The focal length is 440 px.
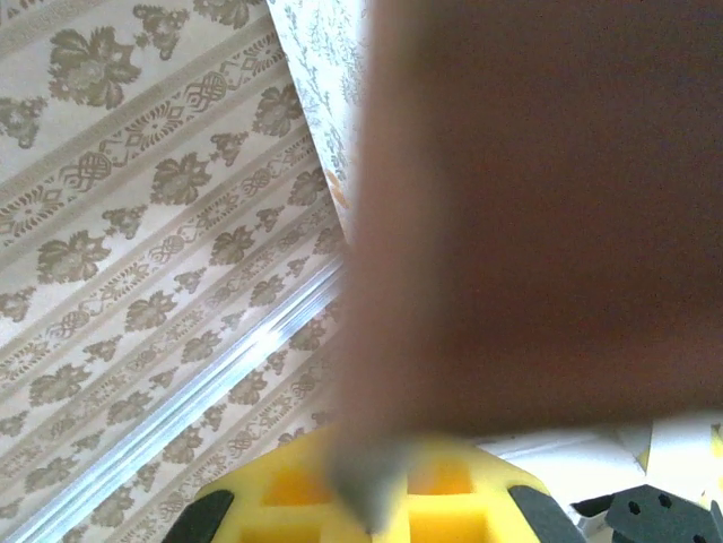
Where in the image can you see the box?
[542, 204]

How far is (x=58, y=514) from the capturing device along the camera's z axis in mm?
671

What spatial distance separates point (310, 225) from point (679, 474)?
574mm

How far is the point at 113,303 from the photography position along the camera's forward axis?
52.1cm

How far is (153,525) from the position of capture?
0.672 m

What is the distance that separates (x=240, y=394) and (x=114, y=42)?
559 mm

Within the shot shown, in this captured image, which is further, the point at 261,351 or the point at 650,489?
the point at 261,351

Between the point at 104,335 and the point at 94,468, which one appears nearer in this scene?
the point at 104,335

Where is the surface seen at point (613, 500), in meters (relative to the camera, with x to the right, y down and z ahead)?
(0.124, 0.114, 0.216)

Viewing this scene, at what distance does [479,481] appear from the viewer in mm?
66

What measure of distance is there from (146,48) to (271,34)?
0.124 meters

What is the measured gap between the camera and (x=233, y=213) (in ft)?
1.850

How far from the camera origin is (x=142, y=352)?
612mm

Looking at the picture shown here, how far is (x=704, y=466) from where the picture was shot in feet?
0.601

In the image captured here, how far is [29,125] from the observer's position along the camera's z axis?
348 millimetres

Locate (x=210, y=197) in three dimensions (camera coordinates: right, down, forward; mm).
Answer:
(-183, -87, 521)

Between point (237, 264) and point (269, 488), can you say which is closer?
point (269, 488)

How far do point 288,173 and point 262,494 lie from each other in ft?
1.818
